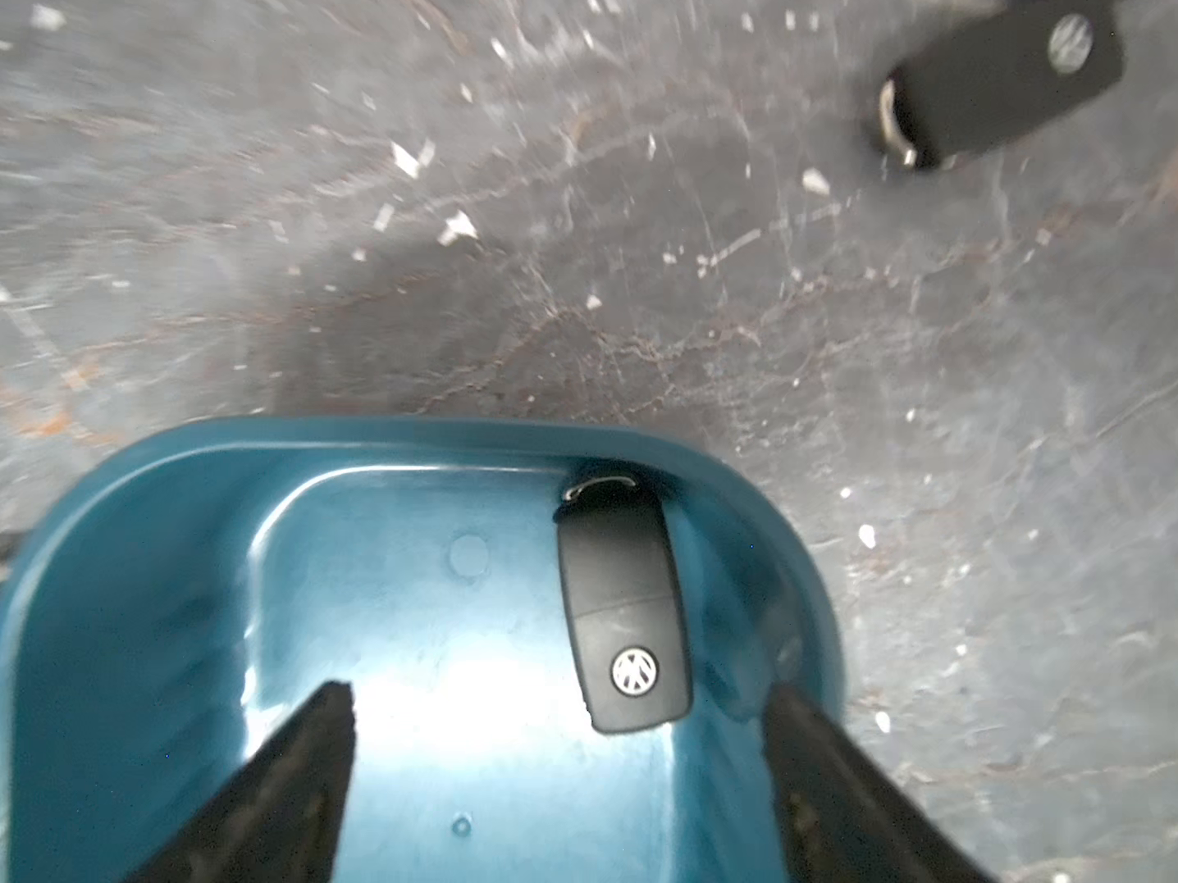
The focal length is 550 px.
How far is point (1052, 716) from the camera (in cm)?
18.0
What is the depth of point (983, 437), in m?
0.18
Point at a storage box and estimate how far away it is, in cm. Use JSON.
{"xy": [405, 580], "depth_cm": 16.6}
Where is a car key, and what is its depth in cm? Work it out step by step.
Pixel: (625, 615)
Edge pixels: (565, 612), (680, 593)
Size in pixels = √((680 - 565)² + (612 - 593)²) = 117 px
Physical size ≈ 3.2 cm
Depth = focal length · physical size / size in pixels = 550 · 3.2 / 117 = 15.0 cm
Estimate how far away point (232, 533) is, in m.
0.16
